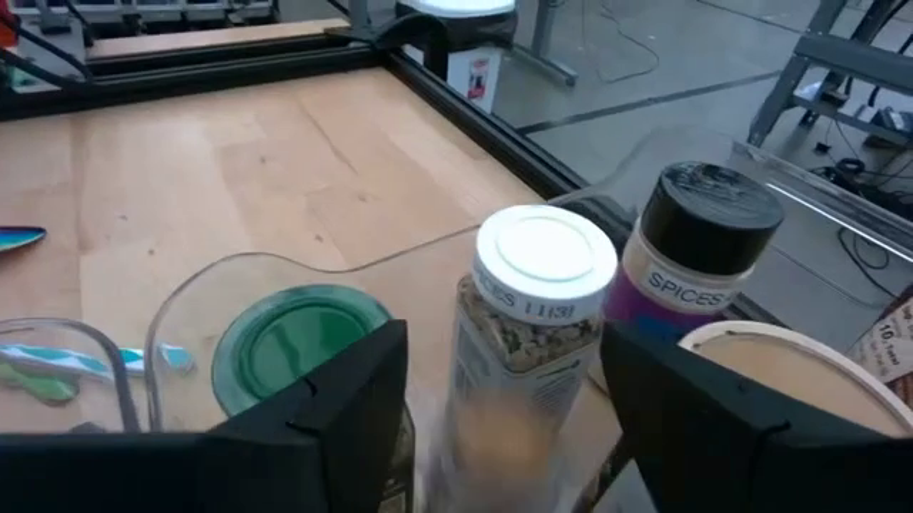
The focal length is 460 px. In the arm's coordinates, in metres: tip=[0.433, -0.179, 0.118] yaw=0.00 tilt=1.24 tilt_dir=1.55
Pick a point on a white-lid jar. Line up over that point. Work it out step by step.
White-lid jar: pixel (531, 331)
Where the gripper would land: below the image
Error right in the image ≈ 0.012 m
Error up in the image ≈ 0.021 m
Image right, in the arm's axes = (cos(yaw), sin(yaw)) = (cos(0.00), sin(0.00)) = (1.000, 0.000)
Image up, in the arm's axes = (-sin(yaw), cos(yaw)) = (0.000, 1.000)
Move = error right × image right + error up × image up = 0.012 × (1.000, 0.000) + 0.021 × (0.000, 1.000) = (0.012, 0.021) m
Goal = tip + move = (0.433, -0.179) + (0.012, 0.021) = (0.445, -0.158) m
Length of the move = √(0.012² + 0.021²) = 0.024 m
Lined up before the move (within 0.02 m)? 0.024 ≥ 0.02, so no
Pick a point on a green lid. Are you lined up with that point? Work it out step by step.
Green lid: pixel (286, 346)
Where the gripper would land: below the image
Error right in the image ≈ -0.053 m
Error up in the image ≈ 0.001 m
Image right, in the arm's axes = (cos(yaw), sin(yaw)) = (cos(0.00), sin(0.00)) = (1.000, 0.000)
Image up, in the arm's axes = (-sin(yaw), cos(yaw)) = (0.000, 1.000)
Move = error right × image right + error up × image up = -0.053 × (1.000, 0.000) + 0.001 × (0.000, 1.000) = (-0.053, 0.001) m
Goal = tip + move = (0.433, -0.179) + (-0.053, 0.001) = (0.380, -0.178) m
Length of the move = √((-0.053)² + 0.001²) = 0.053 m
Lined up (within 0.02 m)? 0.053 ≥ 0.02, so no
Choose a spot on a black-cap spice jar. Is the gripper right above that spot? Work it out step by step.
Black-cap spice jar: pixel (696, 245)
Where the gripper would land: below the image
Error right in the image ≈ 0.075 m
Error up in the image ≈ 0.057 m
Image right, in the arm's axes = (cos(yaw), sin(yaw)) = (cos(0.00), sin(0.00)) = (1.000, 0.000)
Image up, in the arm's axes = (-sin(yaw), cos(yaw)) = (0.000, 1.000)
Move = error right × image right + error up × image up = 0.075 × (1.000, 0.000) + 0.057 × (0.000, 1.000) = (0.075, 0.057) m
Goal = tip + move = (0.433, -0.179) + (0.075, 0.057) = (0.508, -0.122) m
Length of the move = √(0.075² + 0.057²) = 0.094 m
Lined up (within 0.02 m)? 0.094 ≥ 0.02, so no
